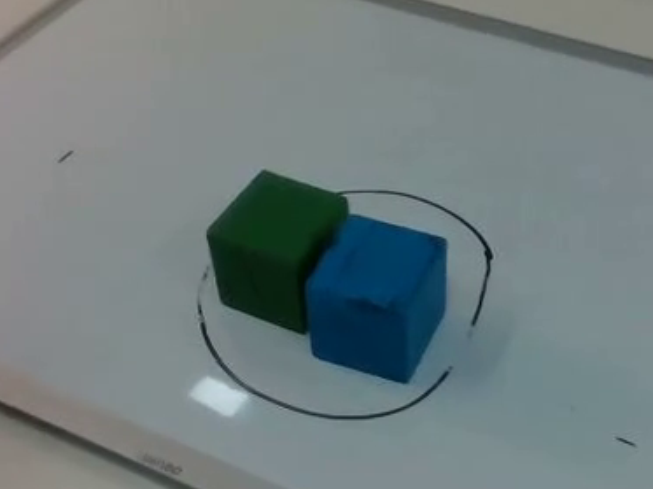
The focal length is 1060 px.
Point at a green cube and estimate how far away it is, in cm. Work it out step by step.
Position in the image: (268, 239)
Edges: (245, 313), (292, 181)
Size in the image = √((292 − 245)² + (313 − 181)²) = 140 px
Real size ≈ 6.6 cm
Depth = focal length × real size ÷ size in the image = 1060 × 6.6 ÷ 140 = 50.0 cm
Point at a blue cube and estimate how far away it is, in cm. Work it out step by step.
Position in the image: (377, 283)
Edges: (355, 369), (395, 226)
Size in the image = √((395 − 355)² + (369 − 226)²) = 148 px
Real size ≈ 6.8 cm
Depth = focal length × real size ÷ size in the image = 1060 × 6.8 ÷ 148 = 48.7 cm
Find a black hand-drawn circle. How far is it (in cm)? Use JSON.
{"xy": [389, 193], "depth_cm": 57.4}
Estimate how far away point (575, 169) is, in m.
0.582
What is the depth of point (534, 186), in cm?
57.4
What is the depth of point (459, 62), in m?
0.651
